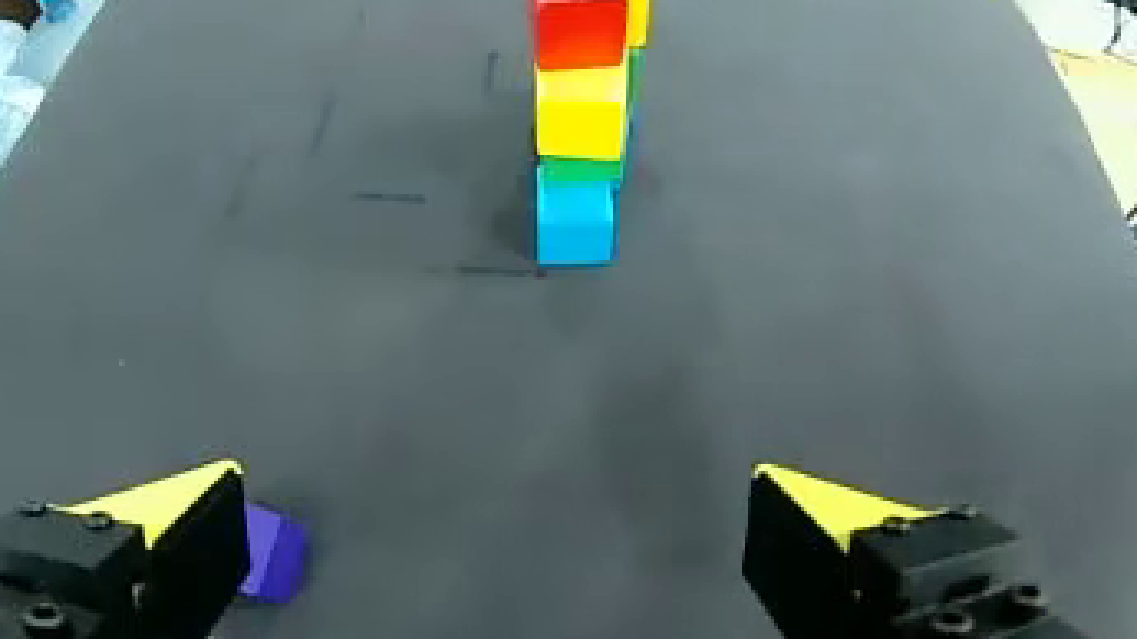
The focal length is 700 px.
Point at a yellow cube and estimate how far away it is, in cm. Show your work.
Pixel: (581, 107)
Edge pixels: (538, 110), (624, 110)
Span in the image = 624 - 538 = 86 px
True span ≈ 2.9 cm
Distance = focal length · true span / span in the image = 700 · 2.9 / 86 = 23.6 cm
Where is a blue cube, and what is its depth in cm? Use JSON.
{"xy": [575, 209], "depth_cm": 27.2}
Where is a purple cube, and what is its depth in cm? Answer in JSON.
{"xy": [275, 535], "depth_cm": 20.4}
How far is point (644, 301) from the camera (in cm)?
28.0
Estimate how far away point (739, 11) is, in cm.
38.6
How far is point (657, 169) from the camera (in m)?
0.320
